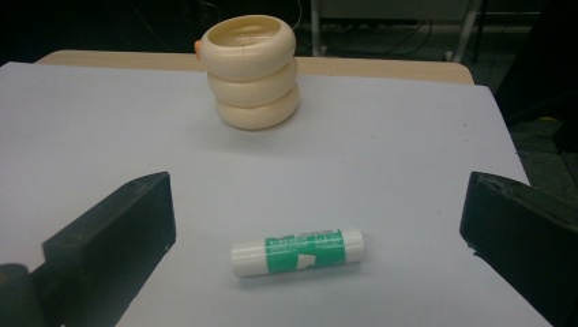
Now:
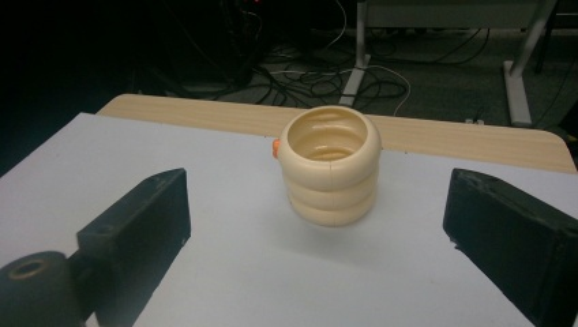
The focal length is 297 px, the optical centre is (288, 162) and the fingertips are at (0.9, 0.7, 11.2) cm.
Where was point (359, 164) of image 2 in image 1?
[272, 49]
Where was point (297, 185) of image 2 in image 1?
[217, 81]
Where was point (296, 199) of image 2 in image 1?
[220, 103]
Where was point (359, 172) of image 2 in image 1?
[273, 57]
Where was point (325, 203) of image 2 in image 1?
[243, 98]
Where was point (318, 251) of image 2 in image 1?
[242, 150]
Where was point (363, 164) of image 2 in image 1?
[276, 49]
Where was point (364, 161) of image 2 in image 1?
[278, 46]
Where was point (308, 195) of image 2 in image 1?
[227, 90]
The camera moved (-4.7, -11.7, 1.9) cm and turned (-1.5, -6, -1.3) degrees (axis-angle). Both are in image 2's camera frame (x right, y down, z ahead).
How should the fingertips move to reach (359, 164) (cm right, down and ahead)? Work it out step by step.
Same point in image 1: (272, 49)
Lens distortion: small
Without the rotation = (272, 49) rotated by (1.5, 6, 1.3) degrees = (306, 40)
Shift in y = 40 - 164 = -124 px
Pixels from centre = 40 - 162 = -122 px
Depth = (focal length * move down - pixels from centre * move ahead) / shift = (297 * (-11.7) - (-122) * 1.9) / (-124) = (-3474.9 - (-231.8)) / (-124) = -3243.1 / (-124) = 26.2 cm
Right of the camera = (x - centre x) * depth / focal length = (359 - 288) * 26.2 / 297 = 6.3 cm
Down from the camera = (y - centre y) * depth / focal length = (164 - 162) * 26.2 / 297 = 0.2 cm
Offset = (right, down, depth) - fingertips = (6.3, 0.2, 26.2) - (0.9, 0.7, 11.2) = (5.4, -0.5, 15.0) cm
Between the fingers? no
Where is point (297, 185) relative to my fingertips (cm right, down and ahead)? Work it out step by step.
Same point in image 1: (217, 81)
Lens distortion: small
Without the rotation = (217, 81) rotated by (1.5, 6, 1.3) degrees = (251, 73)
Shift in y = 73 - 185 = -112 px
Pixels from centre = 73 - 162 = -89 px
Depth = (focal length * move down - pixels from centre * move ahead) / shift = (297 * (-11.7) - (-89) * 1.9) / (-112) = (-3474.9 - (-169.1)) / (-112) = -3305.8 / (-112) = 29.5 cm
Right of the camera = (x - centre x) * depth / focal length = (297 - 288) * 29.5 / 297 = 0.9 cm
Down from the camera = (y - centre y) * depth / focal length = (185 - 162) * 29.5 / 297 = 2.3 cm
Offset = (right, down, depth) - fingertips = (0.9, 2.3, 29.5) - (0.9, 0.7, 11.2) = (0.0, 1.6, 18.3) cm
Between the fingers? no
